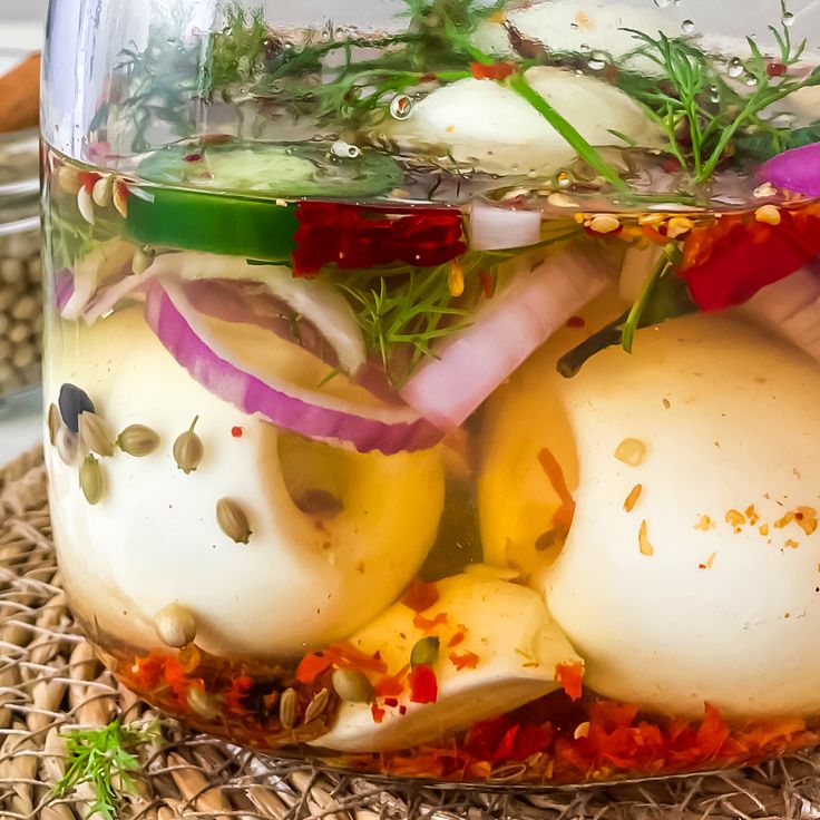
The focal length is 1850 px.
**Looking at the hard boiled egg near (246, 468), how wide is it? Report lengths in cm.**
That'd be about 4.0 centimetres.

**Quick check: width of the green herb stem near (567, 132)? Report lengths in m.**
Around 0.002 metres, I'd say.

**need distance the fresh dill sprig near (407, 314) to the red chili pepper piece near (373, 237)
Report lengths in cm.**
Close to 1.0 centimetres.

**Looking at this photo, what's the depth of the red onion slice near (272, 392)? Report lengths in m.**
It's 0.219 metres away.

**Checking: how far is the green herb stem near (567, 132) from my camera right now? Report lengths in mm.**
That's 222 millimetres.

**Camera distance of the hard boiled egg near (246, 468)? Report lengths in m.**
0.223 metres or so.

